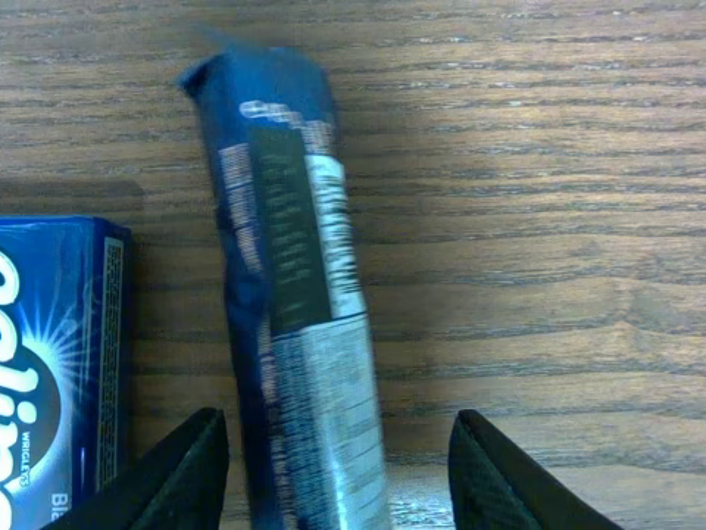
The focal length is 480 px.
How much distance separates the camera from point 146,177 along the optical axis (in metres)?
0.110

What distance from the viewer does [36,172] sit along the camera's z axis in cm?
10.8

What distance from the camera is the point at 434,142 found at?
115 millimetres

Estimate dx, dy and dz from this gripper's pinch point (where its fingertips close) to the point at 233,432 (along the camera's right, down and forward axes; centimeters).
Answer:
(-2.3, 0.4, 1.2)

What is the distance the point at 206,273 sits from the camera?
11.0 centimetres

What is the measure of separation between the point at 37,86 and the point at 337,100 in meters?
0.072

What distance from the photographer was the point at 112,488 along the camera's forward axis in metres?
0.061

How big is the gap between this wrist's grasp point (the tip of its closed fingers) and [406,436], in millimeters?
23

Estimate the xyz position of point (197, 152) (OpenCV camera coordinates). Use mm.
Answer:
(-37, -27, 111)

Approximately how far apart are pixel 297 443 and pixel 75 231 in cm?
5.6

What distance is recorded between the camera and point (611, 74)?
0.392 ft

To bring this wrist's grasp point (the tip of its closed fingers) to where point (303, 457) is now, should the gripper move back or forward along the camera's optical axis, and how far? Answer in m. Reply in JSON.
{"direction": "back", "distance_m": 0.018}

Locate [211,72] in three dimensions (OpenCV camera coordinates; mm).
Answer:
(-26, -36, 87)

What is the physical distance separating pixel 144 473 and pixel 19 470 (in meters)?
0.035

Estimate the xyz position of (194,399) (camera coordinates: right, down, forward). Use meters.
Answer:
(-0.036, 0.031, 0.108)

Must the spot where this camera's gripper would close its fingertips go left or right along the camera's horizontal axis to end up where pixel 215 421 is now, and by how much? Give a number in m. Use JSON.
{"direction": "left", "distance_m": 0.021}

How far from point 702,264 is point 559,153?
44mm

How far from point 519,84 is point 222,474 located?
0.111 metres

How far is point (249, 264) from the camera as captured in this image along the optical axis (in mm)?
82

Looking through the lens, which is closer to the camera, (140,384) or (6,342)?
(6,342)

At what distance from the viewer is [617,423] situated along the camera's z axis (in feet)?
0.373

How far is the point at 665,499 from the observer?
113 millimetres

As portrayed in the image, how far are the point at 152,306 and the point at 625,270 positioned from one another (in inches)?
4.42

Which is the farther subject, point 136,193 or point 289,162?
point 136,193

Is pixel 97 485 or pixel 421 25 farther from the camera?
pixel 421 25
